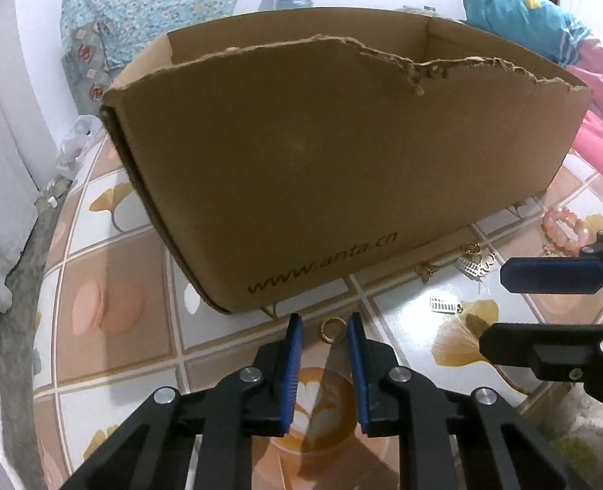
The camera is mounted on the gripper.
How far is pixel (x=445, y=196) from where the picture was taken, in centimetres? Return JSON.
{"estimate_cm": 12.6}
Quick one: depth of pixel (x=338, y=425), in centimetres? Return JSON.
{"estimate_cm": 10.3}
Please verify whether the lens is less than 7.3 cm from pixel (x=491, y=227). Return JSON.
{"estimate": false}
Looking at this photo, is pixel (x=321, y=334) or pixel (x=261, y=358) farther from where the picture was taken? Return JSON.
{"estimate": "pixel (x=321, y=334)"}
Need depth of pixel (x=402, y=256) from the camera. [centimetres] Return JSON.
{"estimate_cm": 15.4}
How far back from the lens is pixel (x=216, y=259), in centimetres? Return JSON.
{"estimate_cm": 10.0}
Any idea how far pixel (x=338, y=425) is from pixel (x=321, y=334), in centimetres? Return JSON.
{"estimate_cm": 4.4}
